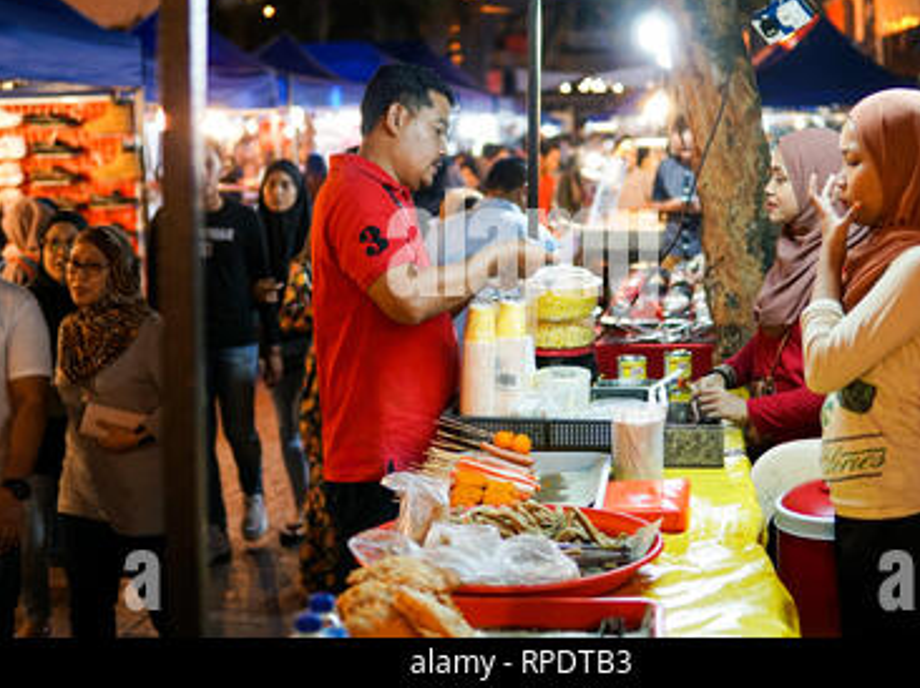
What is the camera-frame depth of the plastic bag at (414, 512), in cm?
272.4
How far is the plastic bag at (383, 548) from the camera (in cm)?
252.9
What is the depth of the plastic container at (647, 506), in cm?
301.2
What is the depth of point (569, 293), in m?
4.15
